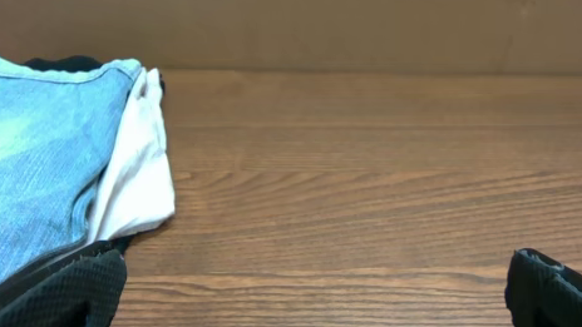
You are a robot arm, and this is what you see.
(1) The denim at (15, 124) within 20 cm of the fingers' ends? Write 1 for yes and 0 for no.
Solution: 0
